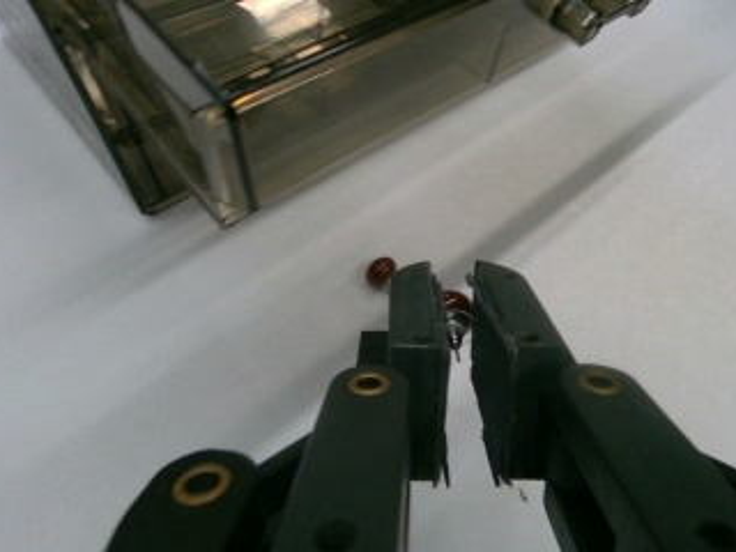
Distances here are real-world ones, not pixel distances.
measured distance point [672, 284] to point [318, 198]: 0.140 m
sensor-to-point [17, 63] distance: 0.231 m
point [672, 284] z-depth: 0.182 m
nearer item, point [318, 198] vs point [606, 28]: point [318, 198]
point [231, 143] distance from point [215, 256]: 0.101 m
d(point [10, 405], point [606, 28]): 0.320 m
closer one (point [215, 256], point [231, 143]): point [231, 143]
